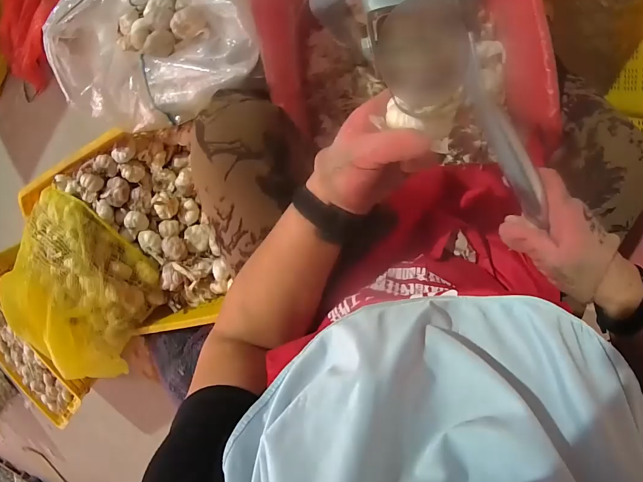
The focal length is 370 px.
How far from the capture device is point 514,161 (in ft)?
0.808

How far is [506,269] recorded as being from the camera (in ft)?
1.426

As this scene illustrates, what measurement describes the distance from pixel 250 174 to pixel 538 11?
45.3 centimetres

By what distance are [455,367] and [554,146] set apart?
43.2 cm

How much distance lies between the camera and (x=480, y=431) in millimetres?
157

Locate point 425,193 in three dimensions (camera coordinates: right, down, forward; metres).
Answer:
(0.135, -0.062, 0.470)

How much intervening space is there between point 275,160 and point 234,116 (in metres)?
0.058

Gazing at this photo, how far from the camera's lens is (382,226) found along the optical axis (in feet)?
1.230

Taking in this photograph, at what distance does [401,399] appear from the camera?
17.9 centimetres

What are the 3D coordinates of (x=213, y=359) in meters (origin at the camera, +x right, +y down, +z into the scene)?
(-0.099, 0.107, 0.316)

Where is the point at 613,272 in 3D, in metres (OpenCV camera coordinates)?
(0.249, 0.031, 0.249)

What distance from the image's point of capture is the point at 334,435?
153 mm

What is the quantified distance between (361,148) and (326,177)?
0.041 m

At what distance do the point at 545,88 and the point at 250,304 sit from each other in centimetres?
49.1

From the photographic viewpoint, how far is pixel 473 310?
24.9cm

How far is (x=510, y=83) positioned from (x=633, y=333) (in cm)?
45.4

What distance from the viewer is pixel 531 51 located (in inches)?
17.07

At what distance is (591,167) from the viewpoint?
1.203 feet
